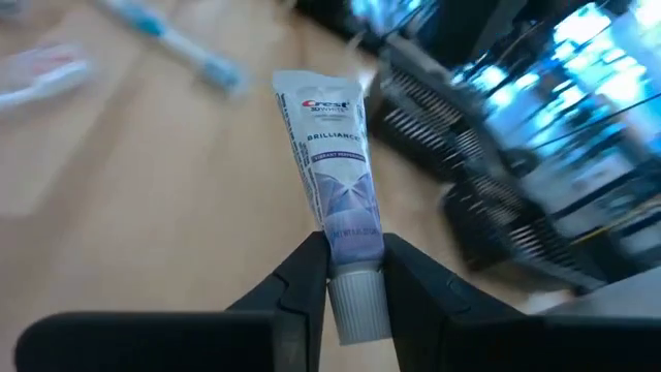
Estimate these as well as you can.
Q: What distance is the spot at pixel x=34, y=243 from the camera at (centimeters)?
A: 13.5 cm
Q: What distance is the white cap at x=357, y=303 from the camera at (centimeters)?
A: 9.1 cm
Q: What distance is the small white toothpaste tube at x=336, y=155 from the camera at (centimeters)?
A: 10.7 cm
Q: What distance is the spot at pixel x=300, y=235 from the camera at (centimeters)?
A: 22.0 cm
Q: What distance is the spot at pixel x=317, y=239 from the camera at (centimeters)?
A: 9.8 cm
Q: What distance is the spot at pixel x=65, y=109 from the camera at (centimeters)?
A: 17.7 cm
